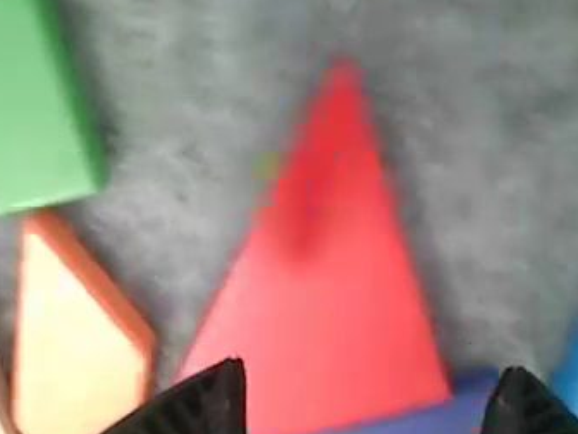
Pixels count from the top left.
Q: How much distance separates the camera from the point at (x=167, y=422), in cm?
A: Close to 10.6 centimeters.
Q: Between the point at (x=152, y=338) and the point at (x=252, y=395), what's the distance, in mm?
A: Approximately 24 millimeters.
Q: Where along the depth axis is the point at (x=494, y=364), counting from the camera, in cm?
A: Estimated at 15.6 centimeters.
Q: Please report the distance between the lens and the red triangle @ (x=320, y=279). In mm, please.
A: I'd say 147 millimeters.
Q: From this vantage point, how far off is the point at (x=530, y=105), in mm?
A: Approximately 134 millimeters.
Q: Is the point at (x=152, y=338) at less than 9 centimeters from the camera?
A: no
